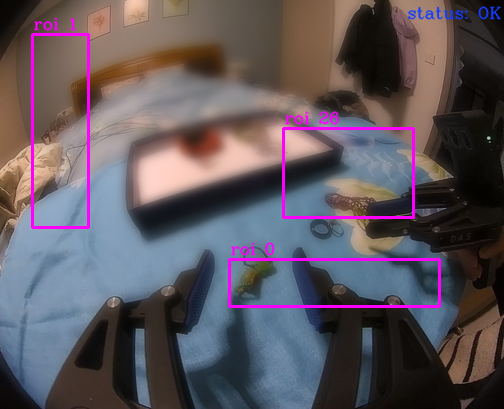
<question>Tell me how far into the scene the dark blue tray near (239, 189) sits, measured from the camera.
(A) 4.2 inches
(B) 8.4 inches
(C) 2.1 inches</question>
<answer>B</answer>
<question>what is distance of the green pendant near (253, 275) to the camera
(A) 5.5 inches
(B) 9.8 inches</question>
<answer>A</answer>
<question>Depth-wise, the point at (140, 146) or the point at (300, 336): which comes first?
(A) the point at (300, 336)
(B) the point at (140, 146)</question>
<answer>A</answer>
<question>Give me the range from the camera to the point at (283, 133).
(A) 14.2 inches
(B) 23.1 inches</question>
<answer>A</answer>
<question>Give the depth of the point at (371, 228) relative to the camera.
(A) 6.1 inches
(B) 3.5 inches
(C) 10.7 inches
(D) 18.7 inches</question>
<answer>A</answer>
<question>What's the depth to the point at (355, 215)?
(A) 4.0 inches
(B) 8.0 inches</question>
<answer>B</answer>
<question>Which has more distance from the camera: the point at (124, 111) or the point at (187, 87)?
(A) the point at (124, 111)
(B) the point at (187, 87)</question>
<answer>B</answer>
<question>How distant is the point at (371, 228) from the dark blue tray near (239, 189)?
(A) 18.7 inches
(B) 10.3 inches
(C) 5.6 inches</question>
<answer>C</answer>
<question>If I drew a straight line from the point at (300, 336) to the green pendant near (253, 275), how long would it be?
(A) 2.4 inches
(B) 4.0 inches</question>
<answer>A</answer>
